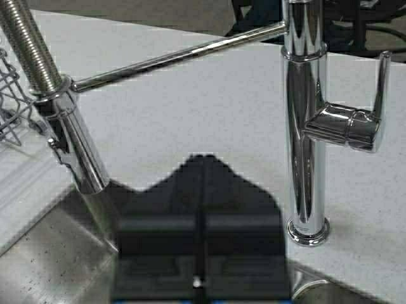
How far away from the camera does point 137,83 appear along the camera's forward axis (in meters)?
0.899

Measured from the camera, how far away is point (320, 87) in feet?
1.291

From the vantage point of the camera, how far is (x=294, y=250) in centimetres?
52.2

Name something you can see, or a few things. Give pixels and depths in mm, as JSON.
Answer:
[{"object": "chrome faucet", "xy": [304, 127], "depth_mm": 417}]

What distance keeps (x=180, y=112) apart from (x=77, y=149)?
440 millimetres

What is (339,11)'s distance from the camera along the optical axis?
5.739 feet

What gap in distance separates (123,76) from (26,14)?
0.089m

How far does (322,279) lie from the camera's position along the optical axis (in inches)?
19.23

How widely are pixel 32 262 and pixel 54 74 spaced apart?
35.2 cm

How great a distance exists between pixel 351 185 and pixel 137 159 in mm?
352

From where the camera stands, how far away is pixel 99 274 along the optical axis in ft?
1.765

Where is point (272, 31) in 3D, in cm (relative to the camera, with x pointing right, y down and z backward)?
(4.7, -10.1, -37.1)

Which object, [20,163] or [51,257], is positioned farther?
[20,163]

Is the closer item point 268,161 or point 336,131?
point 336,131

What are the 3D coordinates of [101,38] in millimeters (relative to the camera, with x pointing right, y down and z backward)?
(-325, -286, -1118)

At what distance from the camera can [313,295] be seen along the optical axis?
47.7cm

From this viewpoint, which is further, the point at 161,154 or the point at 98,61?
the point at 98,61

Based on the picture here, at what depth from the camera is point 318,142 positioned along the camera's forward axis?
436 mm
